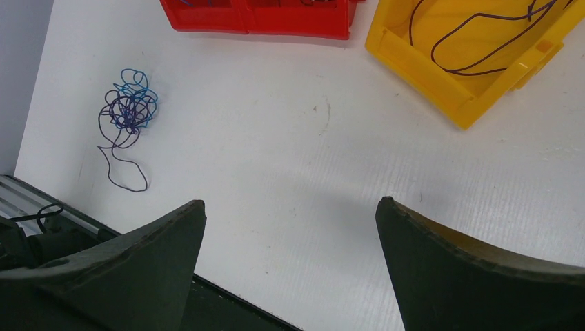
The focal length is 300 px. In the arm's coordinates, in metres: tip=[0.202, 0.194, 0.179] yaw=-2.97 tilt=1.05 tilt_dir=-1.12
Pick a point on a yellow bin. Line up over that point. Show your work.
Yellow bin: pixel (423, 78)
Where the gripper would land: (359, 198)
Gap right in the picture ≈ 0.065 m
Gap up in the picture ≈ 0.101 m
Picture right, in the arm's axes = (cos(yaw), sin(yaw)) = (cos(-2.97), sin(-2.97)) = (-0.985, -0.171)
Picture up, in the arm's axes = (-sin(yaw), cos(yaw)) = (0.171, -0.985)
Move = gap right × picture right + gap up × picture up = 0.065 × (-0.985, -0.171) + 0.101 × (0.171, -0.985) = (-0.047, -0.111) m
New position = tip + move = (0.202, 0.194) + (-0.047, -0.111) = (0.155, 0.083) m
Length of the move = √((-0.047)² + (-0.111)²) = 0.121 m
Lined up already (within 0.02 m)? 0.121 ≥ 0.02, so no
